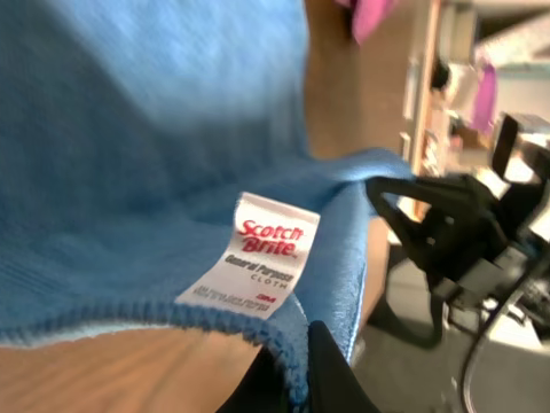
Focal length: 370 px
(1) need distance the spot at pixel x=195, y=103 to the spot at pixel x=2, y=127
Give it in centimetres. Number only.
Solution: 11
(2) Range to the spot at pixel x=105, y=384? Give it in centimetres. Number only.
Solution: 21
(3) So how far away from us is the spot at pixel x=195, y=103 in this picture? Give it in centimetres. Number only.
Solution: 24
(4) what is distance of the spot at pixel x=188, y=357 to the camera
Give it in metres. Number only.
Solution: 0.27
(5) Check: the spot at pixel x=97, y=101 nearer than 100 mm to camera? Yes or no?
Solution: No
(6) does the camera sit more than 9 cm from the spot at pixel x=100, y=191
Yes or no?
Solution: Yes
